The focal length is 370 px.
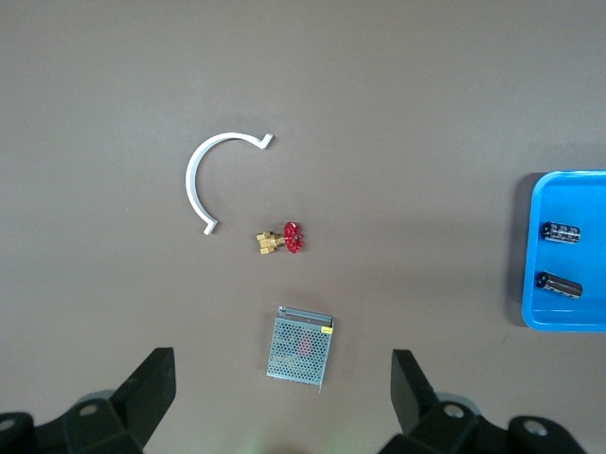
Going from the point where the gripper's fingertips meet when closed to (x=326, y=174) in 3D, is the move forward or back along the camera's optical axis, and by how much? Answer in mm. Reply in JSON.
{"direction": "forward", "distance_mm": 453}

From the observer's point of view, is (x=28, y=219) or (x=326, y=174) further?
(x=28, y=219)

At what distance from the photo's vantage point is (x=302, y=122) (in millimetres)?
607

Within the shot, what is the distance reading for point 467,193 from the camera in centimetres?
60.9

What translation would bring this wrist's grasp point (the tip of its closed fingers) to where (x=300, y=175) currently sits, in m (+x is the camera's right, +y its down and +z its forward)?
(0.001, -0.156, 0.456)

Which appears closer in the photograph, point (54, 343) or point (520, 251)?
point (520, 251)

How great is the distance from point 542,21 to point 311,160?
0.415m

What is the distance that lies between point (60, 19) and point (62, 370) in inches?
24.85

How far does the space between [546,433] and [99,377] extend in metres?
0.795

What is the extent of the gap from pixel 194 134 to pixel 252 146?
10.1 cm

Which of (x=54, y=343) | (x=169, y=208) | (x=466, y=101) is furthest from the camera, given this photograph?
(x=54, y=343)

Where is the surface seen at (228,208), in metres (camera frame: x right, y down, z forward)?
(-0.134, -0.039, 0.636)

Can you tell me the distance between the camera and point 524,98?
58.1 cm

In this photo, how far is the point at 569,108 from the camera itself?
1.901 feet

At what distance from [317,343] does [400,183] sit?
1.007ft

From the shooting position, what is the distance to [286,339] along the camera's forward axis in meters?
0.636

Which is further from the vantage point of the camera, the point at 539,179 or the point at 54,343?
the point at 54,343

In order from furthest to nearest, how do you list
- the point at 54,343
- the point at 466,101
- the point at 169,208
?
the point at 54,343 > the point at 169,208 > the point at 466,101

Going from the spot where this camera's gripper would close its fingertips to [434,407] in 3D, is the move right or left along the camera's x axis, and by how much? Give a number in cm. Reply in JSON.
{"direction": "right", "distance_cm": 4.9}

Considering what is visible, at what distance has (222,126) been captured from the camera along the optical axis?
2.018 feet

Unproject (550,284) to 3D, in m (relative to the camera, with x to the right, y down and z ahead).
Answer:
(0.399, 0.087, 0.594)

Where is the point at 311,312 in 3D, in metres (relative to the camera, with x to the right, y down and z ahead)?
(0.009, 0.145, 0.654)

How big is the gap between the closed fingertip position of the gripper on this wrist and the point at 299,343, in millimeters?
489

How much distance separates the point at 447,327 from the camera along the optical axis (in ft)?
2.117

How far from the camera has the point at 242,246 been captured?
2.115 ft

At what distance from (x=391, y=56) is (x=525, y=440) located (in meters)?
0.600

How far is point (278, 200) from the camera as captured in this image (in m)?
0.629
